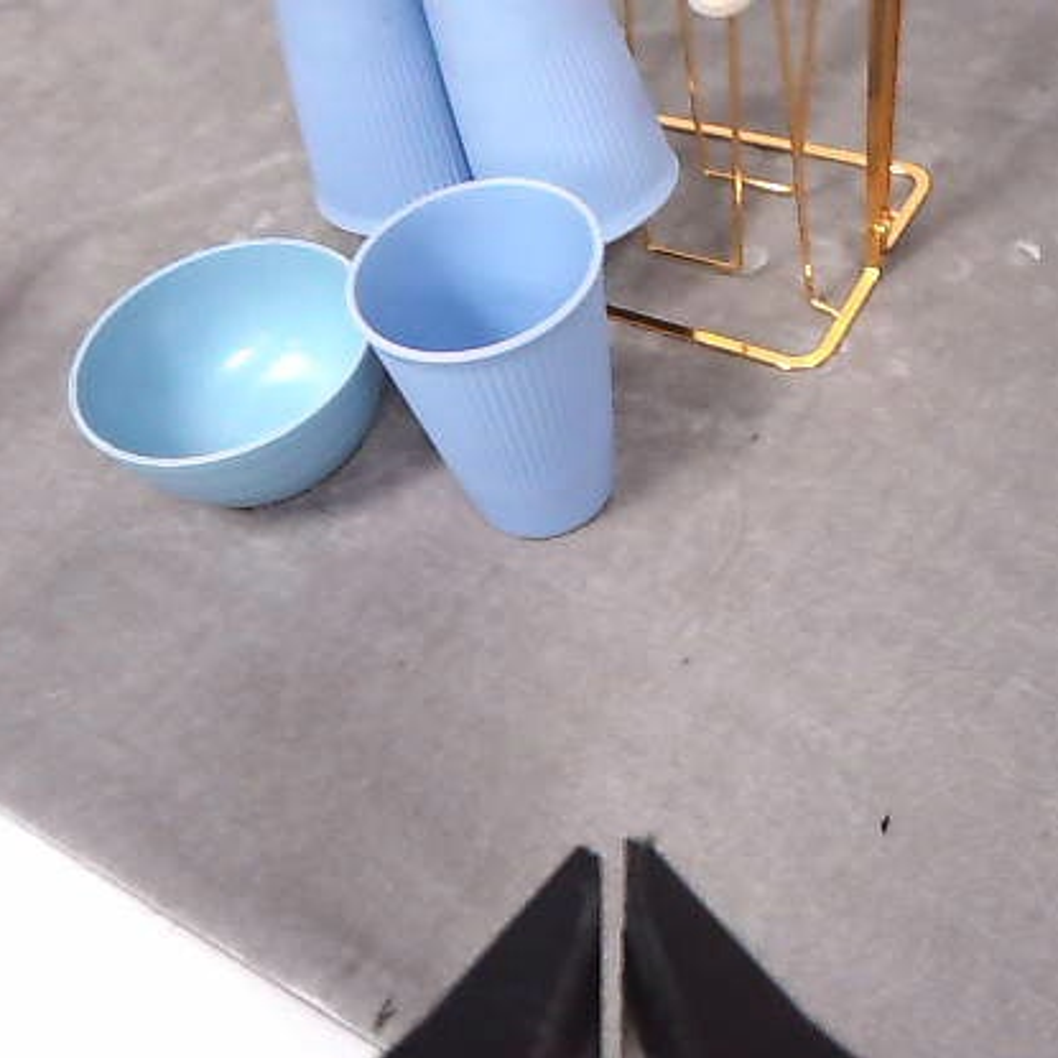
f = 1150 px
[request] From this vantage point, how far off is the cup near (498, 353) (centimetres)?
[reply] 33.5 centimetres.
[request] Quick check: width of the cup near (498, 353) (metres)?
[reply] 0.071 metres.
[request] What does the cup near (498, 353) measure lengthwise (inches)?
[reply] 4.7 inches.
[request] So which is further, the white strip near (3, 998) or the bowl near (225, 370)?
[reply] The bowl.
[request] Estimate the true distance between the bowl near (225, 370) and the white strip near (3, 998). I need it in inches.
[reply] 10.1 inches.
